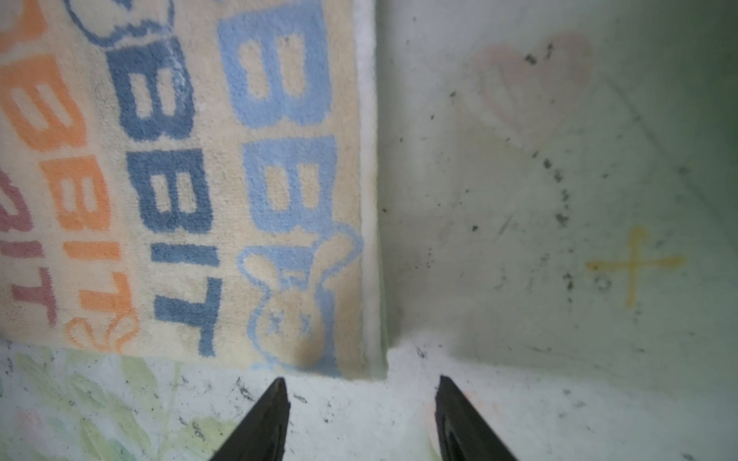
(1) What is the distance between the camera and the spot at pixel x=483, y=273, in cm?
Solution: 9.9cm
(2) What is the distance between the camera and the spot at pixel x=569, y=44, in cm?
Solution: 7.9cm
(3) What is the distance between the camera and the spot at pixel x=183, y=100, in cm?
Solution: 9.9cm
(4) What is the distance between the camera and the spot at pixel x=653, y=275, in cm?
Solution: 8.6cm
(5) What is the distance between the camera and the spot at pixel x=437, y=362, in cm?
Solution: 11.1cm
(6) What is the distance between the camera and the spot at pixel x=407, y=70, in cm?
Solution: 9.0cm
